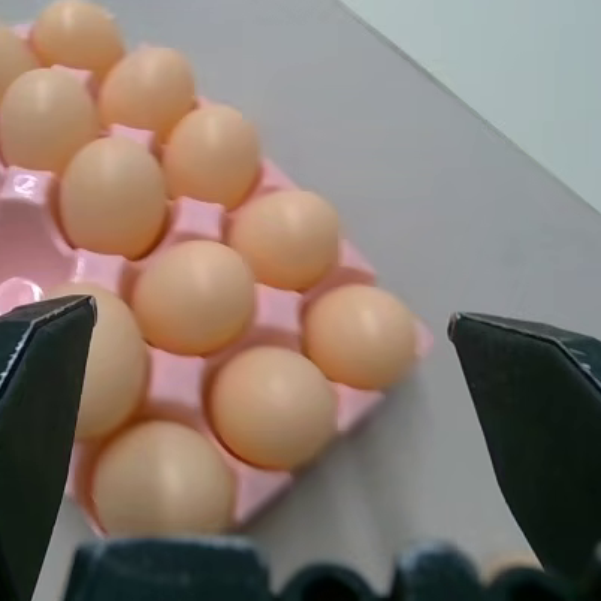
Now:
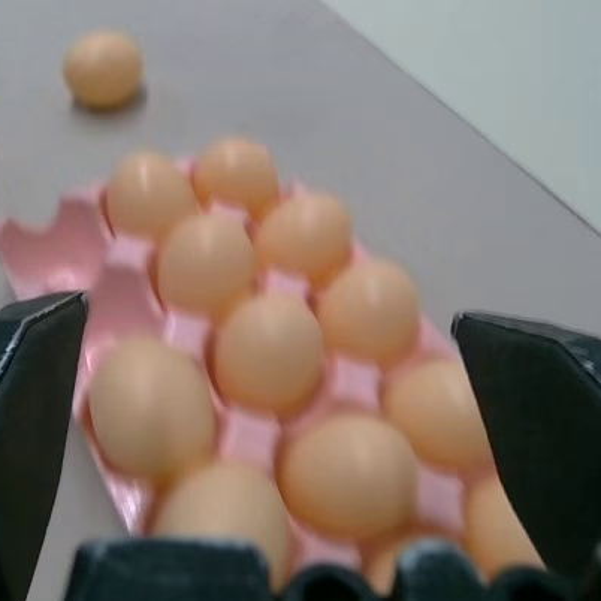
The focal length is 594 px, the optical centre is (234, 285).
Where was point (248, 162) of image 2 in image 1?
[87, 21]
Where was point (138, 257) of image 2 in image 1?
out of view
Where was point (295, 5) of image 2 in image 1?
out of view
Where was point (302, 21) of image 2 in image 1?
out of view
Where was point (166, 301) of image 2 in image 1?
[9, 160]
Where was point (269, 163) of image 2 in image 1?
[111, 24]
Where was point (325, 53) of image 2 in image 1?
out of view
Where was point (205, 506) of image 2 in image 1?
hidden
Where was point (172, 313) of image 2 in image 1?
[15, 169]
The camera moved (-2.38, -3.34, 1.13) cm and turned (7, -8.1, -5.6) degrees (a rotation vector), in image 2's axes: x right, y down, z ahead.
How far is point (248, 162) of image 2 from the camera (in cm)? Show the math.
In image 1: (87, 21)
Lens distortion: small
With the camera's turn undone = (87, 21) rotated by (-7, 8.1, 5.6) degrees = (199, 100)
Parallax in y = 100 - 162 = -62 px
Pixels from centre = 100 - 285 = -185 px
Depth = (focal length * move down - pixels from centre * move ahead) / parallax = (594 * (-3.34) - (-185) * 1.13) / (-62) = (-1983.96 - (-209.05)) / (-62) = -1774.91 / (-62) = 28.6 cm
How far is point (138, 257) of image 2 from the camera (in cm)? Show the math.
In image 1: out of view, so can't triangulate
Depth: about 24.3 cm
